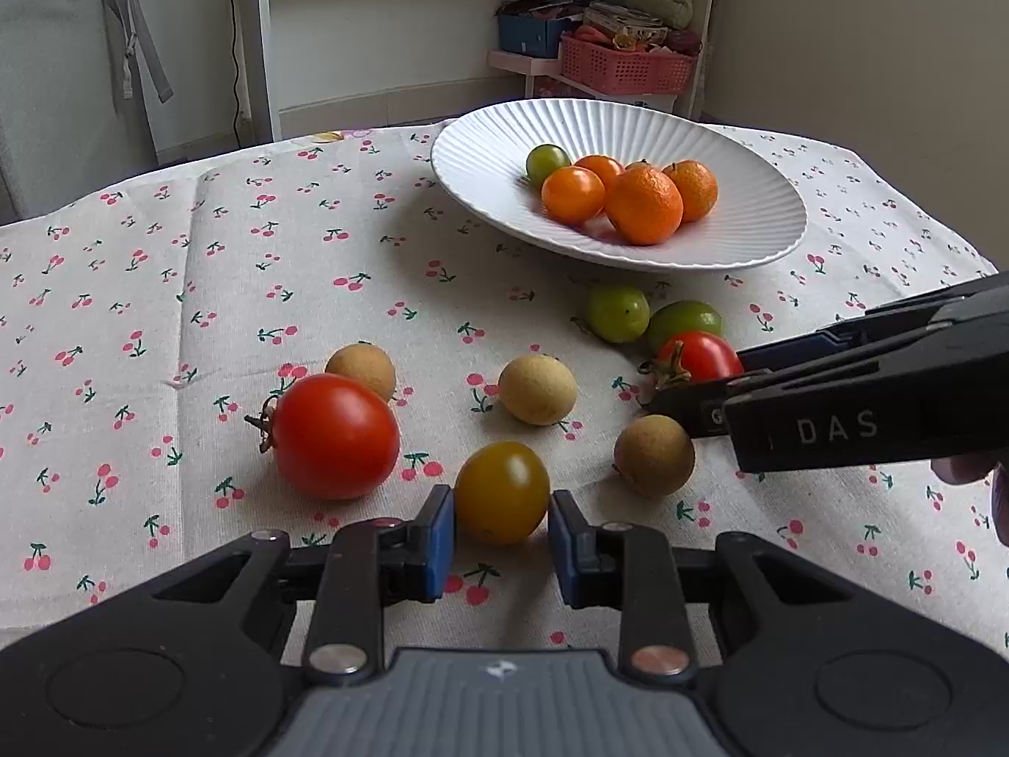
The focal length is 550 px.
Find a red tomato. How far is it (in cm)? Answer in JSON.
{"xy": [335, 437], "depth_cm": 15.1}
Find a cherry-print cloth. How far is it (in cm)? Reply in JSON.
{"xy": [107, 344], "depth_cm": 21.1}
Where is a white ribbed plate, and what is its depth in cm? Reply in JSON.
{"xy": [756, 225], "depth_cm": 26.8}
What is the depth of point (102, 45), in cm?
48.0
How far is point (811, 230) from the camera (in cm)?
32.5
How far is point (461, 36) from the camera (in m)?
1.196
